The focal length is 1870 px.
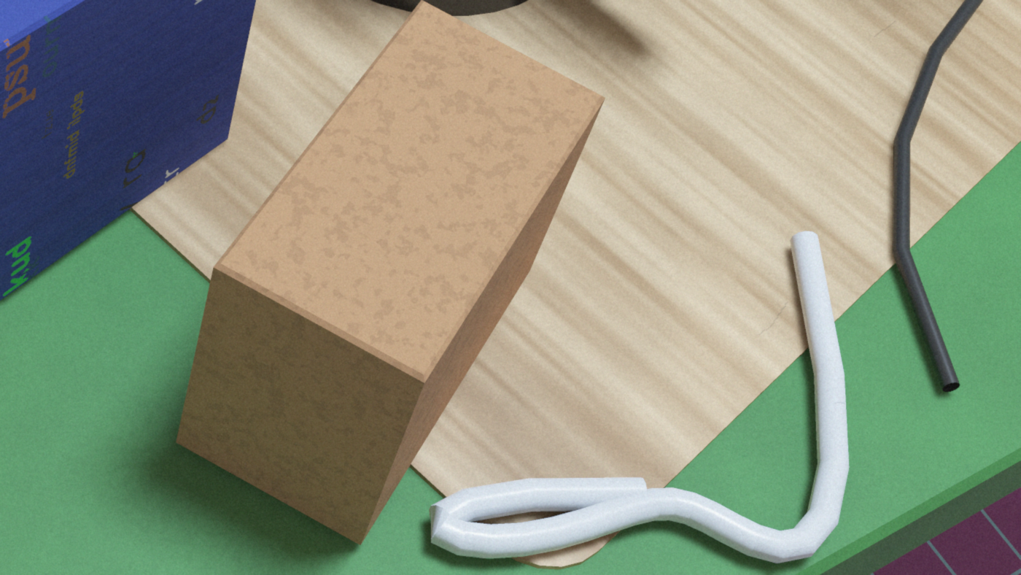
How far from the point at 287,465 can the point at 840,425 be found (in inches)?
4.59

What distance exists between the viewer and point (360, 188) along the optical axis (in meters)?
0.321

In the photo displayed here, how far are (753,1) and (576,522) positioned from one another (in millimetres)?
165

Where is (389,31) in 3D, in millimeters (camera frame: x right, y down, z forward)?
(-27, -58, 424)

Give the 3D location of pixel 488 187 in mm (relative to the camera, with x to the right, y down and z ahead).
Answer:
(-4, -18, 328)

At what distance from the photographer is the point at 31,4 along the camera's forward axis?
0.304 metres

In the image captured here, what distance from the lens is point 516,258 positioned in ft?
1.135

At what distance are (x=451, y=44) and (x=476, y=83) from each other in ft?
0.033

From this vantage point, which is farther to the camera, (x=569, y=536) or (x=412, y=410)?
(x=569, y=536)

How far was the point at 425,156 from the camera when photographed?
0.329 m

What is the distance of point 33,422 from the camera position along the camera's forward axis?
345 millimetres

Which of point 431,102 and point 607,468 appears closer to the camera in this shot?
point 431,102

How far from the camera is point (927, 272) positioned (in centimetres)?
42.4

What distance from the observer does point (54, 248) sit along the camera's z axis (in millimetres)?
360

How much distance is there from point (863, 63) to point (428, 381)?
19.5 centimetres

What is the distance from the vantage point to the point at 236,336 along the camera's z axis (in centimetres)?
31.5
